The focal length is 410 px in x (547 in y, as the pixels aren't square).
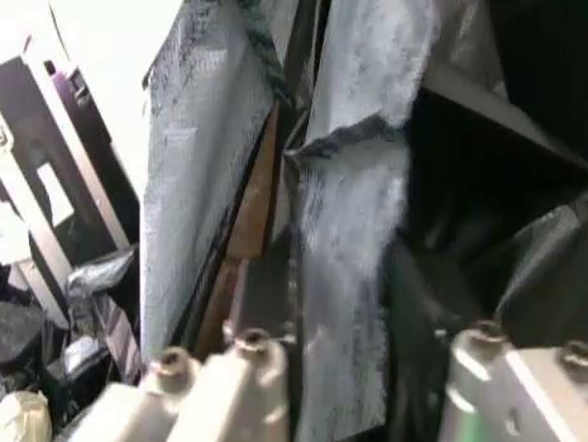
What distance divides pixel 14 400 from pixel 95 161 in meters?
0.515

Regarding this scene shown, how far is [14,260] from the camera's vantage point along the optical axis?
3.061 ft

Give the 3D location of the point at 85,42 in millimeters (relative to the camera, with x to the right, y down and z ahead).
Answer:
(-295, -189, 586)

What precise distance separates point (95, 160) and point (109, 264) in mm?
360

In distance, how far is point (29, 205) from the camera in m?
0.962

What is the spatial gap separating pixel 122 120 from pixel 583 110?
584mm

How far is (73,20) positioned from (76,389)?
0.492 m

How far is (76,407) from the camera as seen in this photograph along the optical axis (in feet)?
2.466

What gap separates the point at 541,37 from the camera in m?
0.211

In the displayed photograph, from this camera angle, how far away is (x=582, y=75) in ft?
0.679

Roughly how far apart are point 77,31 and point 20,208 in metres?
0.522

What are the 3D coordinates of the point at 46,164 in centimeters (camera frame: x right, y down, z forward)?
(-59.3, -10.1, 98.1)

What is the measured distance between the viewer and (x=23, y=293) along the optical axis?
3.285 ft

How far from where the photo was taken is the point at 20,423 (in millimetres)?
692

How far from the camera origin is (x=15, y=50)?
0.912 metres

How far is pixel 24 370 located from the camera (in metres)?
0.830

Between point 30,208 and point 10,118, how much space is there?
156 mm

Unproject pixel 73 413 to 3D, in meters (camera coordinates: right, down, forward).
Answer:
(-0.411, 0.269, 0.751)
